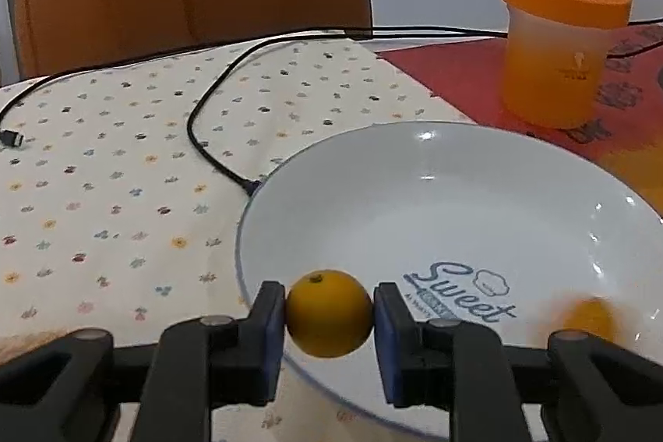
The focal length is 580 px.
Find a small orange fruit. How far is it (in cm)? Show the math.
Pixel: (328, 305)
Endpoints: (329, 270), (329, 357)
Size in pixels = 357 - 270 = 87 px
Physical size ≈ 2.2 cm
Depth = focal length · physical size / size in pixels = 580 · 2.2 / 87 = 14.7 cm
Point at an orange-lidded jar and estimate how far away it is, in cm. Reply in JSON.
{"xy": [566, 16], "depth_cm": 37.0}
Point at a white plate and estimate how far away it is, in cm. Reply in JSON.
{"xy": [488, 224], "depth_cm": 30.4}
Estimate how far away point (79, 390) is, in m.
0.073
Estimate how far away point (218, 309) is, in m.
0.253
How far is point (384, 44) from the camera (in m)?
0.563
